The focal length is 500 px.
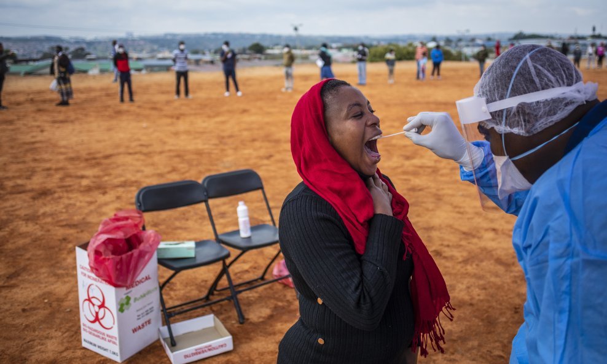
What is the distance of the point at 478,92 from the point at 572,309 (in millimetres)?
859

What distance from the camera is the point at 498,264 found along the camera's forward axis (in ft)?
17.5

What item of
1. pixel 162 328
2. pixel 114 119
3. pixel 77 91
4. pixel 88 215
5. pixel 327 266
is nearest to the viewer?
pixel 327 266

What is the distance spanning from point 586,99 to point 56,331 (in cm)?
439

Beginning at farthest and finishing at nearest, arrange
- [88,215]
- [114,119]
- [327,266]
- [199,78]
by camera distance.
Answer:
[199,78], [114,119], [88,215], [327,266]

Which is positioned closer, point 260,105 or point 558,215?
point 558,215

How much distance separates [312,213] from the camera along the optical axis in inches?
80.4

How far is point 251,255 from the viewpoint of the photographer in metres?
5.87

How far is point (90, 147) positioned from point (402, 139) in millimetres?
7273

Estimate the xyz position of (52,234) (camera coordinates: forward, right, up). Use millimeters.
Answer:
(6539, -3254, -685)

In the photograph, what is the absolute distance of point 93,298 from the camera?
155 inches

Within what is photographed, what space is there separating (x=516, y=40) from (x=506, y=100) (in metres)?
66.6

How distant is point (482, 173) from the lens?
249 cm

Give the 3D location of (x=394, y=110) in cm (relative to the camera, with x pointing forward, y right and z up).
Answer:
(1547, 280, 219)

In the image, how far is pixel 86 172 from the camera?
952 centimetres

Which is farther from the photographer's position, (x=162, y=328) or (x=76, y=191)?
(x=76, y=191)

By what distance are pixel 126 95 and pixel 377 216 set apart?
827 inches

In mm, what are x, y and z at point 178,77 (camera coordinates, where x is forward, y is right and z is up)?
(19281, -4779, 3992)

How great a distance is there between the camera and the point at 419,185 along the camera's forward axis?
26.6ft

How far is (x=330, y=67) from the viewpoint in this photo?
20172mm

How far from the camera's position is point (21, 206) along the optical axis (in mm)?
7680

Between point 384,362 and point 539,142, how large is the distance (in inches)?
44.5

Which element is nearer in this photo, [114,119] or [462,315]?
[462,315]
